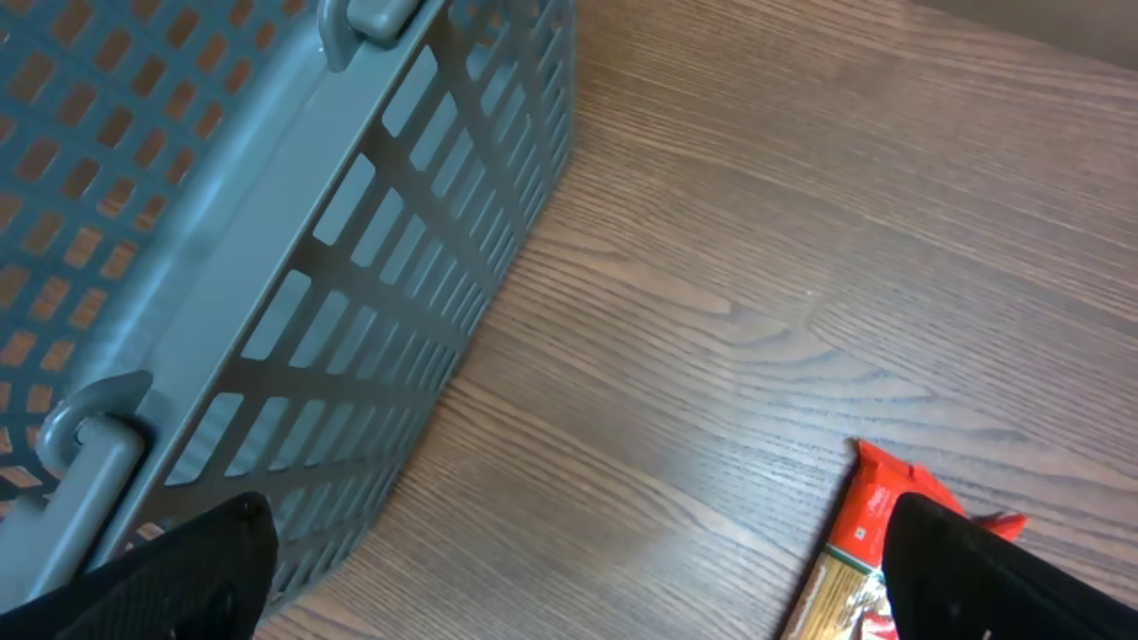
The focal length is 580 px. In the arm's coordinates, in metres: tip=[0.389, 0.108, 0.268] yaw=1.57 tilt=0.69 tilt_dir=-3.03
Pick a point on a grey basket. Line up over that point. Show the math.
Grey basket: at (281, 166)
Going straight down, the gripper lands at: (610, 475)
Offset right in the image ≈ -0.060 m
Offset up in the image ≈ 0.068 m
Image right, in the arm's axes = (cos(yaw), sin(yaw)) = (cos(1.57), sin(1.57)) = (0.001, 1.000)
Image up, in the arm's axes = (-sin(yaw), cos(yaw)) = (-1.000, 0.001)
Move = offset right · image right + offset up · image up = -0.060 · (0.001, 1.000) + 0.068 · (-1.000, 0.001) = (-0.068, -0.060) m
Target = tip + move = (0.389, 0.108) + (-0.068, -0.060) = (0.321, 0.048) m
Distance to move = √((-0.068)² + (-0.060)²) = 0.091 m
Lined up to begin with (within 0.02 m)? 0.091 ≥ 0.02, so no
